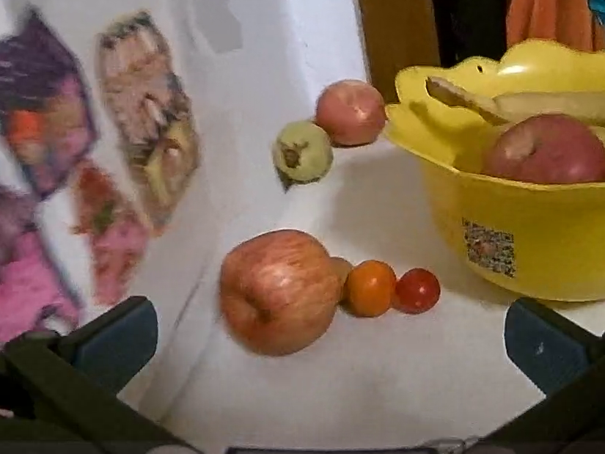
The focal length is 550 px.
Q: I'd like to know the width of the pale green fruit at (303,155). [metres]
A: 0.05 metres.
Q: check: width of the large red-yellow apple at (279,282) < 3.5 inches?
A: Yes.
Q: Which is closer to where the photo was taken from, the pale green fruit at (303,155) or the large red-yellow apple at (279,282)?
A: The large red-yellow apple.
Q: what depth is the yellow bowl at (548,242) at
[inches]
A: 9 inches.
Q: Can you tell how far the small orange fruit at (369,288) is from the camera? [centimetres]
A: 29 centimetres.
